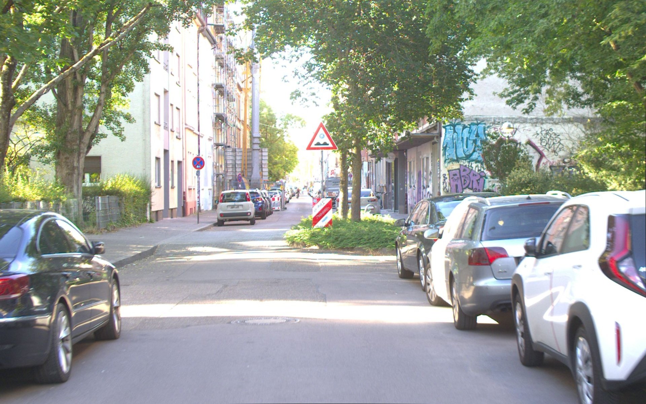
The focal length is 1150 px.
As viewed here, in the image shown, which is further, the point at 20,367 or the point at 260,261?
the point at 260,261

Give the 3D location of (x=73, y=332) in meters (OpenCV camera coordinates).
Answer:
(-1.98, 1.07, 9.23)

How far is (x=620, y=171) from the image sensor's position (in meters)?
26.6

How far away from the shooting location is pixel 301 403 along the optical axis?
27.0 feet

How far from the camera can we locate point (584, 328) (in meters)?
7.90

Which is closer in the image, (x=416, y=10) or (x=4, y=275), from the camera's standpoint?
(x=4, y=275)

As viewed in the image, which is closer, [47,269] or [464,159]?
[47,269]

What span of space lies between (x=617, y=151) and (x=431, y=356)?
1470 cm

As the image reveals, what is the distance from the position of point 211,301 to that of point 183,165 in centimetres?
4198

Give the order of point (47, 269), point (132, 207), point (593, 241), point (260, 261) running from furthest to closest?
point (132, 207)
point (260, 261)
point (47, 269)
point (593, 241)

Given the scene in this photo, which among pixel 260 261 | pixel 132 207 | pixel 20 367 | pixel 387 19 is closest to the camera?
pixel 20 367

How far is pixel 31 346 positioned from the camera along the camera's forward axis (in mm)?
8320

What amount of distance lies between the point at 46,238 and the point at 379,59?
2335cm

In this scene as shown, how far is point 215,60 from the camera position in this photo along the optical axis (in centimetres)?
7477

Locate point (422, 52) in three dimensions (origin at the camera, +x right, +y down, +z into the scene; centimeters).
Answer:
(267, -378, 3019)

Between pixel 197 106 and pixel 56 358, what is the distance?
54014 millimetres

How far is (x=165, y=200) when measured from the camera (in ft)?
162

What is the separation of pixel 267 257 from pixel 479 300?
14014mm

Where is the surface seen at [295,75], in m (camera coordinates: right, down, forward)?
(-0.73, -3.47, 32.97)

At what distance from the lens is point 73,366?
9.17 m

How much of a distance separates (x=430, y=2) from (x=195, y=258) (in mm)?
8371

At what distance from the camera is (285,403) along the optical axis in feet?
26.9

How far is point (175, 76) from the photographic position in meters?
53.4
